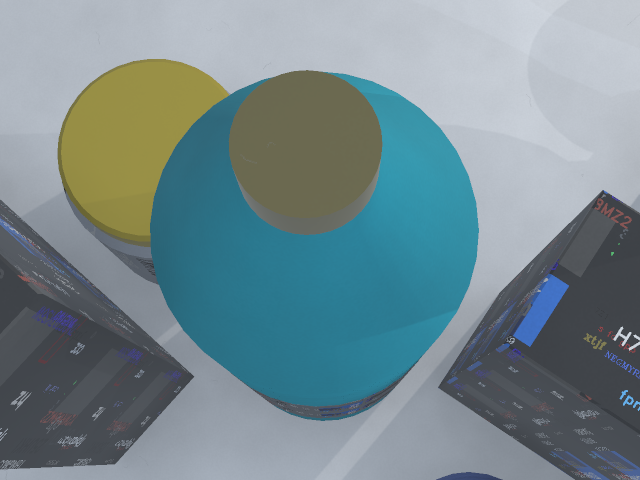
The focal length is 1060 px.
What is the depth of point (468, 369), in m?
0.39
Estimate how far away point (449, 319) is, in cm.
27.8
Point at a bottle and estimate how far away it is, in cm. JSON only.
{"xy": [315, 239], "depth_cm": 22.3}
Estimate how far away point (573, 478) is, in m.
0.49
